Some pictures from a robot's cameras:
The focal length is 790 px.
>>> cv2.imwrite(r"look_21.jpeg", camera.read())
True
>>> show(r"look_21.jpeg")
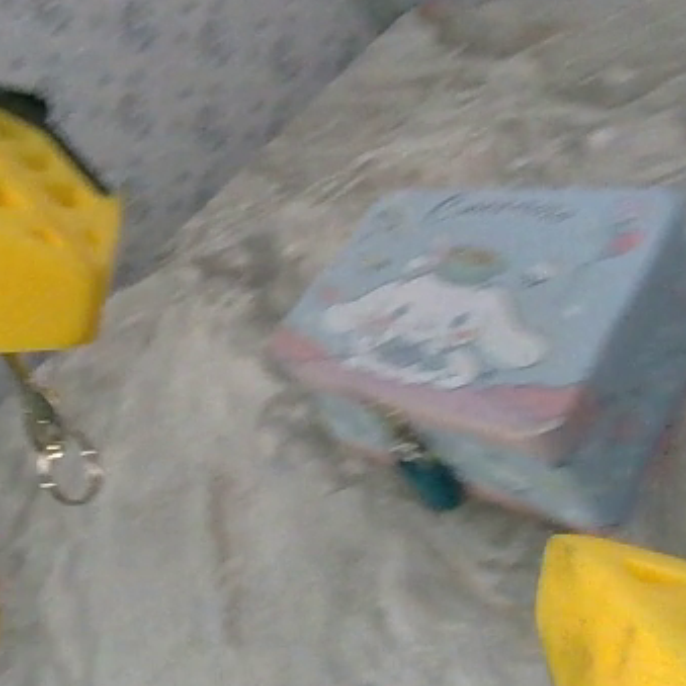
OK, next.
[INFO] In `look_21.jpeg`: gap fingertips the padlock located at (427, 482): 29 cm.
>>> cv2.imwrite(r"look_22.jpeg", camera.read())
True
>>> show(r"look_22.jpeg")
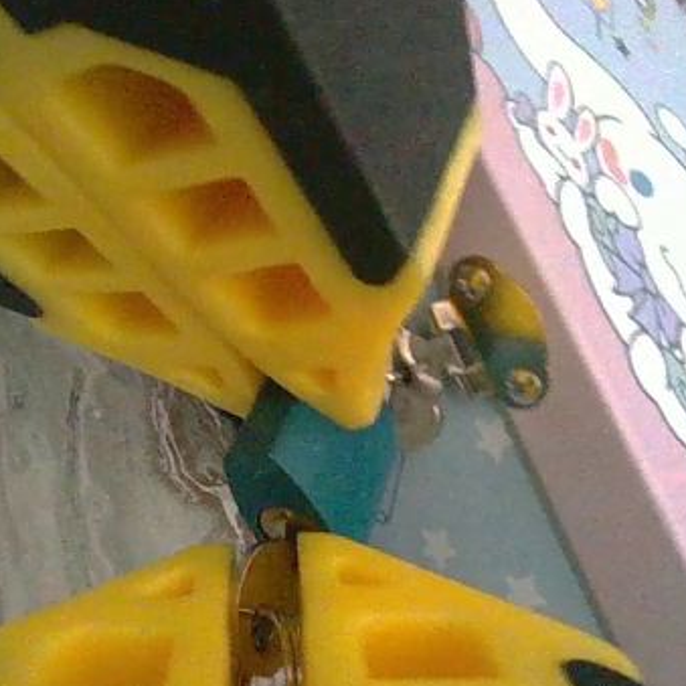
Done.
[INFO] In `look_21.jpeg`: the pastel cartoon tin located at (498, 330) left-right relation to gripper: Right.
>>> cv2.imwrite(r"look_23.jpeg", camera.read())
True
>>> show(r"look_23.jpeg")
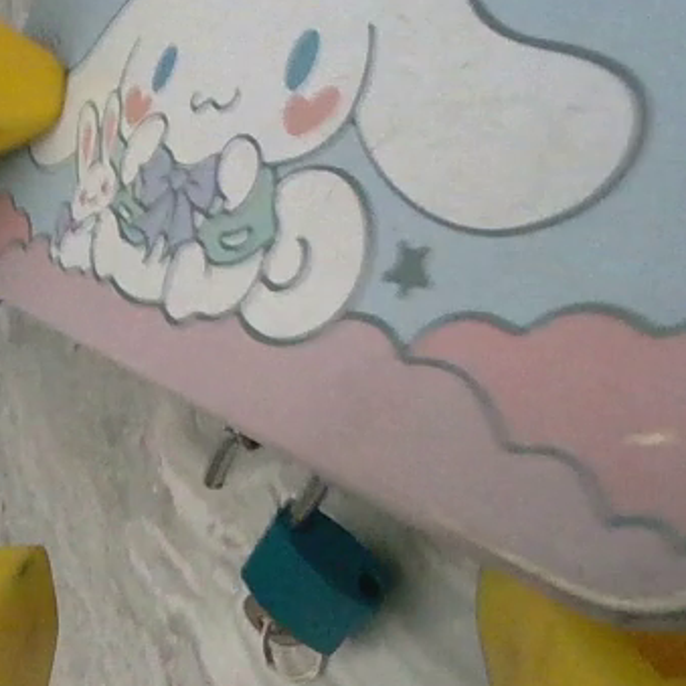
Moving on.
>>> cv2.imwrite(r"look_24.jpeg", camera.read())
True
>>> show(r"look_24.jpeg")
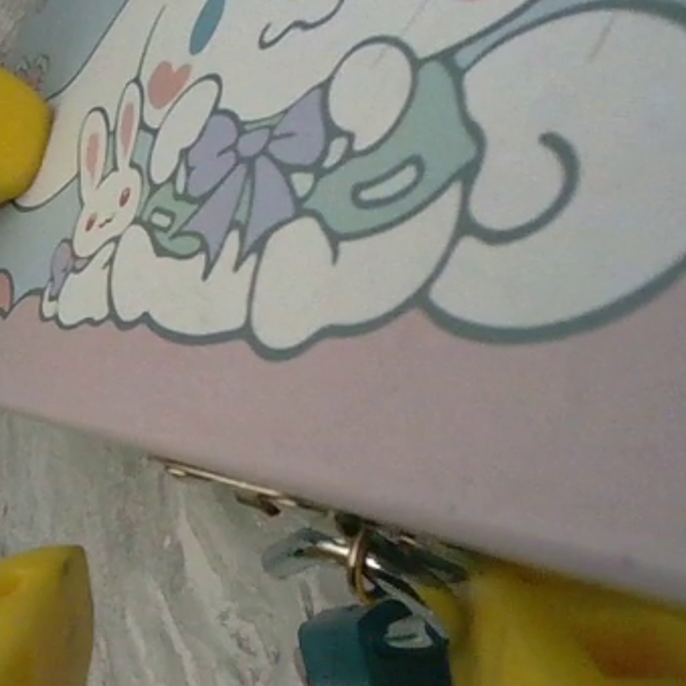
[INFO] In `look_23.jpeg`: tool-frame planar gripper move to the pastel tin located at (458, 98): 2 cm right / 6 cm up.
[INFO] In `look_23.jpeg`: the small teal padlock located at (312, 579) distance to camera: 14 cm.
